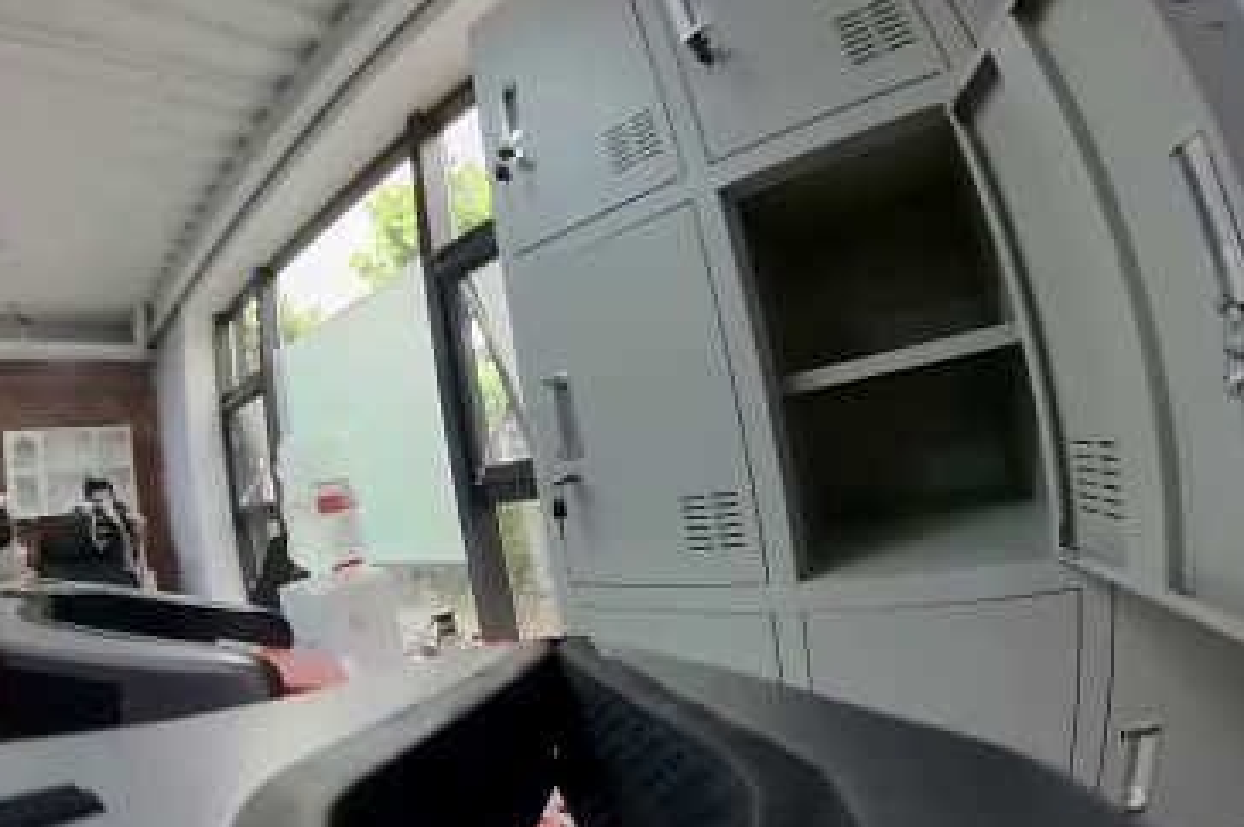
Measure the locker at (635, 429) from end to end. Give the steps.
Real size: about 40.1 cm
Edges: (601, 242), (664, 585)
Apparent size = sqrt((664 - 601)^2 + (585 - 242)^2) = 349 px
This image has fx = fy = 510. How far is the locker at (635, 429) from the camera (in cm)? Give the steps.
Depth = focal length * real size / apparent size = 510 * 40.1 / 349 = 58.6 cm
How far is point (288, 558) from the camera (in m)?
1.89
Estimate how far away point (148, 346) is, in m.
3.48
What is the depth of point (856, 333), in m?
0.77
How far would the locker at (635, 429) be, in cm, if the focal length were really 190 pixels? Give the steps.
Depth = focal length * real size / apparent size = 190 * 40.1 / 349 = 21.8 cm
